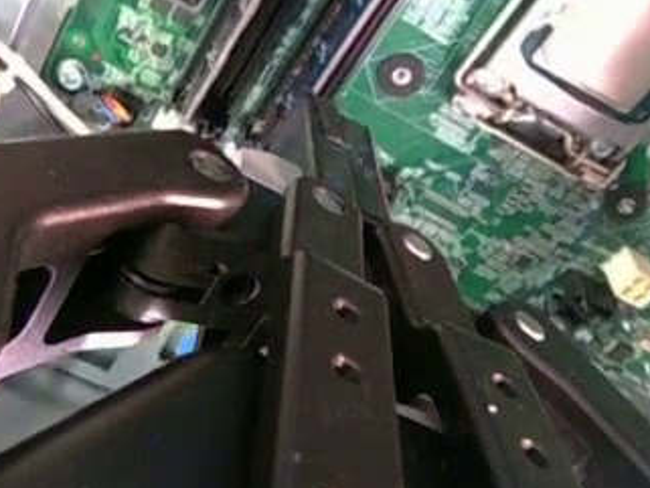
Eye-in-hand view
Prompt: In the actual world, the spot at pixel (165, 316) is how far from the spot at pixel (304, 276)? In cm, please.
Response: 2.5 cm or so.

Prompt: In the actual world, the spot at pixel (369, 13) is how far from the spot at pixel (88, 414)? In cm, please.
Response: 14.0 cm or so.

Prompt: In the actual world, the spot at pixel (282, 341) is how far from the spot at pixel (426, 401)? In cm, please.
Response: 2.4 cm or so.

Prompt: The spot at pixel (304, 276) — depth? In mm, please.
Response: Somewhere near 98 mm.

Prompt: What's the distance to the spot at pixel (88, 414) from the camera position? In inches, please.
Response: 2.9 in from the camera.

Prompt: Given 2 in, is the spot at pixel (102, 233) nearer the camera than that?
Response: no

